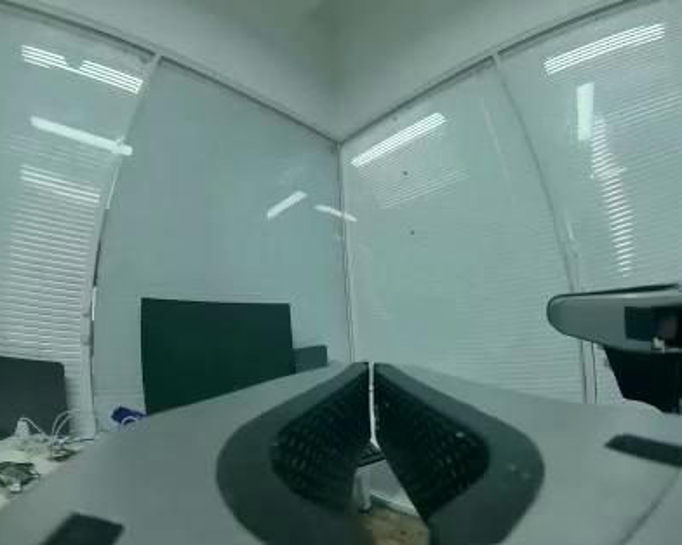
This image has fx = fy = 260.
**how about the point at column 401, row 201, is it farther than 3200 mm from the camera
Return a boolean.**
False

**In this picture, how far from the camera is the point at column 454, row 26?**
1149 mm

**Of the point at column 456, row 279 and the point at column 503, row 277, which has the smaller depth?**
The point at column 503, row 277

